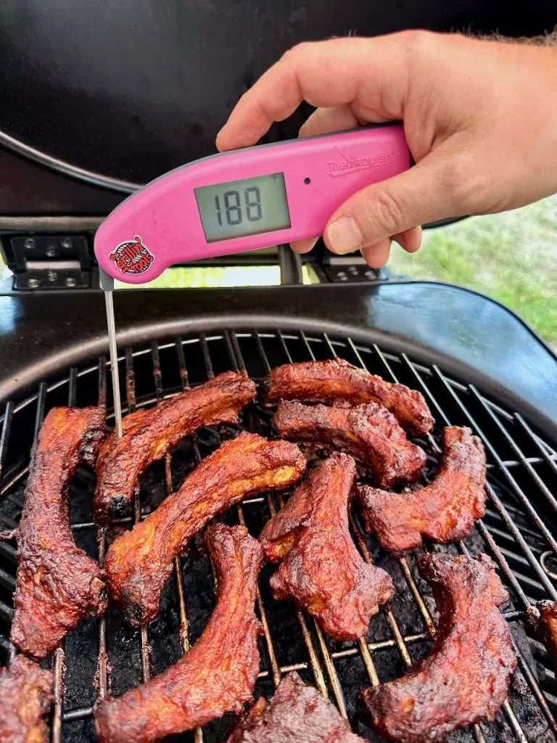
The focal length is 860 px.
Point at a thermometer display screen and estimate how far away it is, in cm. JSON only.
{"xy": [243, 207], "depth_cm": 39.9}
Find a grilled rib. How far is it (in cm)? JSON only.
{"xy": [53, 539], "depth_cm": 38.3}
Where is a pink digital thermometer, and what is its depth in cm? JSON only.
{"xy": [244, 199], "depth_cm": 39.6}
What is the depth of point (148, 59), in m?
0.508
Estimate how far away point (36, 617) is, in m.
0.363
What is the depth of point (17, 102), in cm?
50.1
